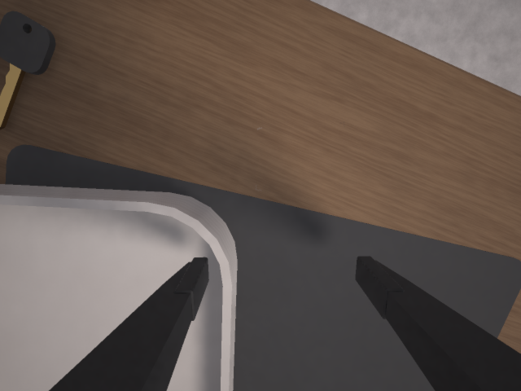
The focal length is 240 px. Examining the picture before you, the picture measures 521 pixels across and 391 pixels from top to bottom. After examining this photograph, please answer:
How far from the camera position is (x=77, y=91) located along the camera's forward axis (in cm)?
11.7

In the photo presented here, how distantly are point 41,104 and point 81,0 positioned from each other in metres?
0.052

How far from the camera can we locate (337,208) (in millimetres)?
127

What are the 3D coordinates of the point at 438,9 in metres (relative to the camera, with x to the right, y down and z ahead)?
(0.675, -0.706, 0.920)

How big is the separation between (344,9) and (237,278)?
1.139 meters

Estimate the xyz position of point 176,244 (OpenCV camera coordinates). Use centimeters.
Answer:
(-4.4, 2.6, 12.7)

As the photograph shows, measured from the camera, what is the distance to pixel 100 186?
0.409 feet

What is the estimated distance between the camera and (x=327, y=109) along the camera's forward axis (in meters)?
0.118

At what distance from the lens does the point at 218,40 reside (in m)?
0.112

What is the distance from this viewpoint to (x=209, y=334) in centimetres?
13.7

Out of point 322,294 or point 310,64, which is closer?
point 310,64

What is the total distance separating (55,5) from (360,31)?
14.0 cm

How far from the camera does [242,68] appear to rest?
0.114 m

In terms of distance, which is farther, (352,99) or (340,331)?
(340,331)

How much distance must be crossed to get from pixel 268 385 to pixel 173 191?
128mm

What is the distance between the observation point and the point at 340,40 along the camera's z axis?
0.112 meters
